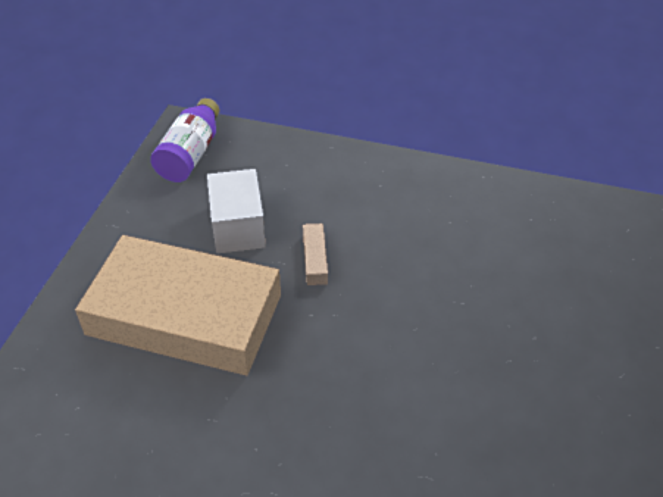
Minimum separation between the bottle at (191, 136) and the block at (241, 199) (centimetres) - 5cm
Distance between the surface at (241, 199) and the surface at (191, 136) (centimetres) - 14cm
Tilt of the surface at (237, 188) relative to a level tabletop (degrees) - 0 deg
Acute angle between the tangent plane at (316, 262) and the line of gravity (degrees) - 90 deg
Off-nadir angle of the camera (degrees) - 42 deg
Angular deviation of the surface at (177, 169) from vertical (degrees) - 0 deg
